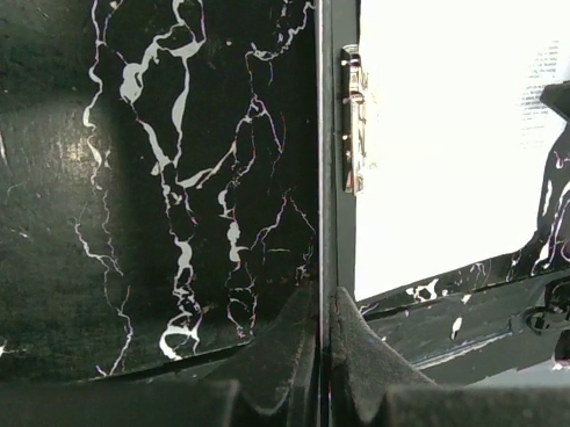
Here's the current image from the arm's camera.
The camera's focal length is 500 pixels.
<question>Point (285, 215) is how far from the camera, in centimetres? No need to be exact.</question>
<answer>Around 34 cm.</answer>
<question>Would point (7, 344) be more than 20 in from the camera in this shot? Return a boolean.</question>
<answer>false</answer>
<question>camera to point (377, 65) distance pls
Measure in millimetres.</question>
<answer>The depth is 331 mm.</answer>
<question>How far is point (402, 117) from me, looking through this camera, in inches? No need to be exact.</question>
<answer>It's roughly 14 in from the lens.</answer>
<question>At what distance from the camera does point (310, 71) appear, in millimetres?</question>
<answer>314 mm or so.</answer>
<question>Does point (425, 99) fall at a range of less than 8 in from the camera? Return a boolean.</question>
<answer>false</answer>
